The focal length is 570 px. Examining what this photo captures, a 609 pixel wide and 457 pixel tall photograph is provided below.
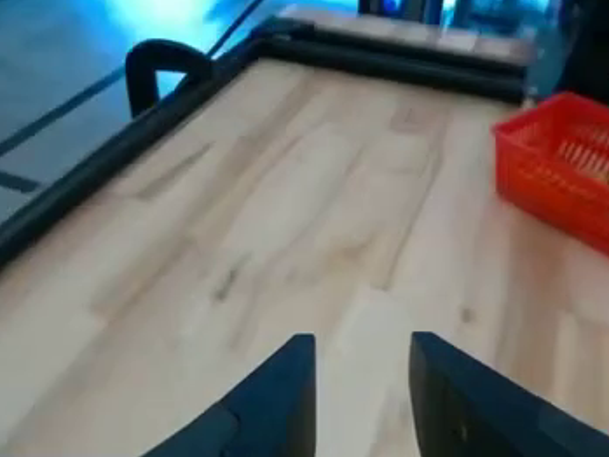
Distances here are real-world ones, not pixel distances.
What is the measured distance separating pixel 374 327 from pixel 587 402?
0.422ft

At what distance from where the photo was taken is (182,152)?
20.12 inches

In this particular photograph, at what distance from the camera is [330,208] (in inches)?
17.65

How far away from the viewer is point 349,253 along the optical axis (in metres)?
0.41

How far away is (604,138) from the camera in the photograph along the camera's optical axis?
1.547 feet

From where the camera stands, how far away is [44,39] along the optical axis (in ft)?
9.77

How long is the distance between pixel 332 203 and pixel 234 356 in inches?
6.63

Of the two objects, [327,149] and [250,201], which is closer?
[250,201]

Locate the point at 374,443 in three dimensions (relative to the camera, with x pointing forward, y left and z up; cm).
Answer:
(28.8, -3.6, -11.2)

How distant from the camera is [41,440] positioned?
28.8 centimetres

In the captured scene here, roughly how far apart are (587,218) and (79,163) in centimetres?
39.3

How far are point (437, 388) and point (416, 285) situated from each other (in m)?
0.30

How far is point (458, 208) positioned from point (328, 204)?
10.3 cm

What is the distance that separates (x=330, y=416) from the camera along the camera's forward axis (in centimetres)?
30.1

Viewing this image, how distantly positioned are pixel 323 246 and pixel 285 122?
0.622 ft

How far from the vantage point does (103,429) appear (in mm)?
293

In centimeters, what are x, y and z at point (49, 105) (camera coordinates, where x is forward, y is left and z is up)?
(242.0, 106.7, 51.3)

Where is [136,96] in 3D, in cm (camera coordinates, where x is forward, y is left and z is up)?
(61.9, 17.9, 14.1)

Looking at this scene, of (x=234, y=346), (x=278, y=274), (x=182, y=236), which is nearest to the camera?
(x=234, y=346)

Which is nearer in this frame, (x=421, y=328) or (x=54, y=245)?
(x=421, y=328)

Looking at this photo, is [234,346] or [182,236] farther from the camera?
[182,236]

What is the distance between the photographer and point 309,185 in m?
0.47

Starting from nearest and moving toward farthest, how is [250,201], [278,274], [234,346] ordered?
[234,346], [278,274], [250,201]
